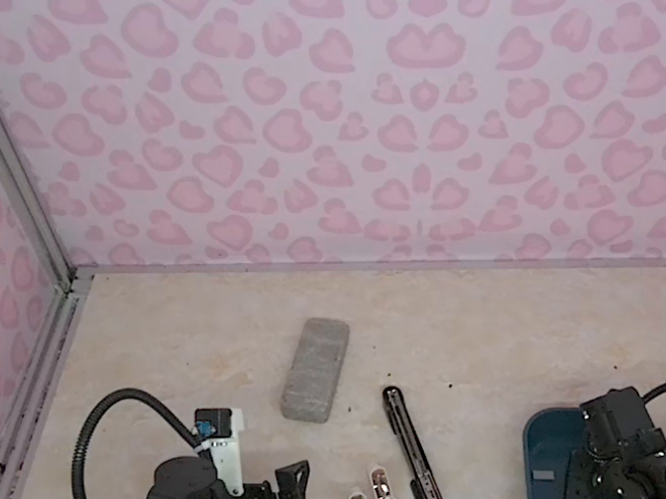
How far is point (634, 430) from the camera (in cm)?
76.7
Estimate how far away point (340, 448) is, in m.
1.022
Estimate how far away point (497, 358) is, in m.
1.116
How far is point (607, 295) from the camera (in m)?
1.208
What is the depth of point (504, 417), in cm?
105.3
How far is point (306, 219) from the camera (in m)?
1.197
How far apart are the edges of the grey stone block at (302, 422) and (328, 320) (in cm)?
17.2
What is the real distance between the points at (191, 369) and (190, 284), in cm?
18.2
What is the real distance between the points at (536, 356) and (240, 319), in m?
0.461
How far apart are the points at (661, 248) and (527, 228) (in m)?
0.236
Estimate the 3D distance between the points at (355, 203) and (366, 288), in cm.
13.7
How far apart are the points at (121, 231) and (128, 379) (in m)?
0.264
